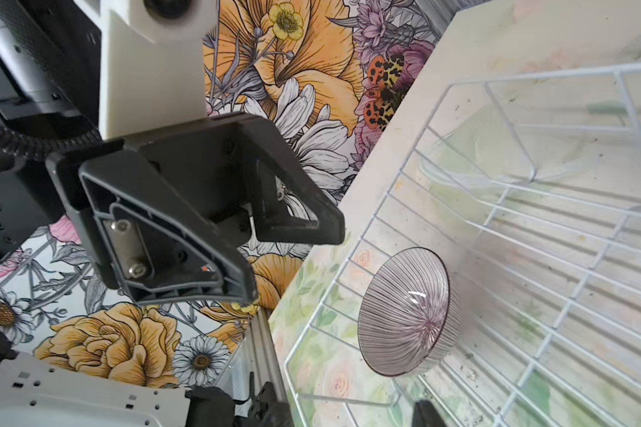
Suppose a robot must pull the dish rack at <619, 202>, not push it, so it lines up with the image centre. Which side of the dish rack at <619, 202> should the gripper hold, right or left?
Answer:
left
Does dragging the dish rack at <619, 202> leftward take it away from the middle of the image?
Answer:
no
